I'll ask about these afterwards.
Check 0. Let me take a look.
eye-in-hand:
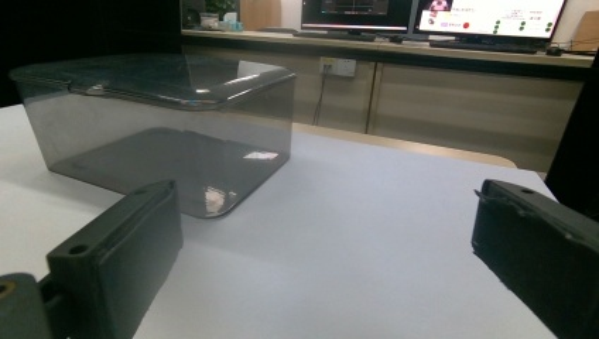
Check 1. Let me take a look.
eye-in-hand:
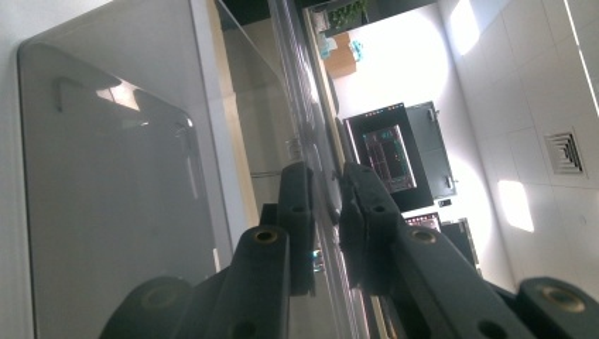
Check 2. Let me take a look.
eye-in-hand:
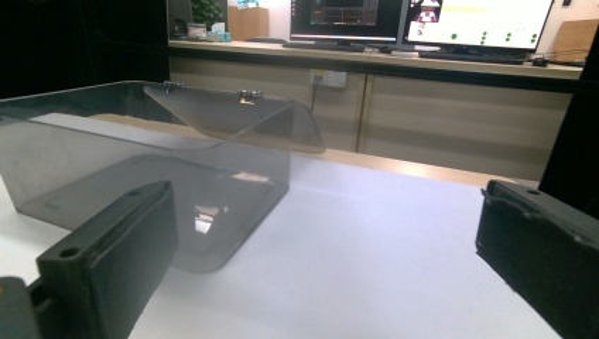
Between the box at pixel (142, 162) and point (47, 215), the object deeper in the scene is point (47, 215).
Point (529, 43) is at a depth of 1.40 m.
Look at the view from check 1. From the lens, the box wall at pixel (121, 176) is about 0.20 m away.
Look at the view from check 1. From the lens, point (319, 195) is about 0.10 m away.
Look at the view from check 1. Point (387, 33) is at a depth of 4.08 m.
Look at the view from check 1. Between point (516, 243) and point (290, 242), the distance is 4.32 m.
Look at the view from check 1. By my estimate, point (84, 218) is 0.17 m from the camera.
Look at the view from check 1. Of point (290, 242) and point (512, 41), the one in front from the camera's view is point (290, 242).
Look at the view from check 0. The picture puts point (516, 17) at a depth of 1.39 m.
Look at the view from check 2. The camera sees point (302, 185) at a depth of 0.36 m.
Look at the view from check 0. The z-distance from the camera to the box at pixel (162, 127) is 0.24 m.
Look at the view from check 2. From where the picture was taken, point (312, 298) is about 0.21 m away.
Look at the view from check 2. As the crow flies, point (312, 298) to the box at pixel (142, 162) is 0.15 m.
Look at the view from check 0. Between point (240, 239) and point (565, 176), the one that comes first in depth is point (240, 239).
